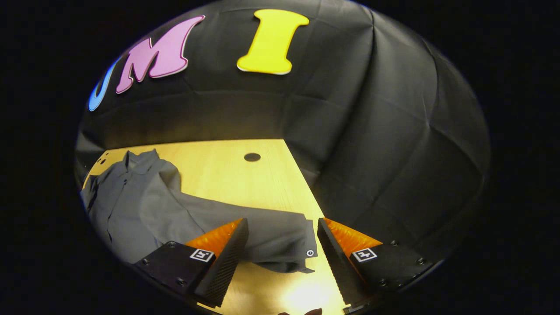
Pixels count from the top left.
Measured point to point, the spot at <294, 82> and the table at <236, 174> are 14.0 inches apart.
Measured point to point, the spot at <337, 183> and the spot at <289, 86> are 16.3 inches apart.
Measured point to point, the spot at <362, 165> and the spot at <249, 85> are 17.7 inches apart.
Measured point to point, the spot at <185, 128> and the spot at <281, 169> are 15.3 inches apart.
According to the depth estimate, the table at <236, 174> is 13.6 inches from the camera.
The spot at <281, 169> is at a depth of 15.1 inches.
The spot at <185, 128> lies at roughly 16.4 inches from the camera.
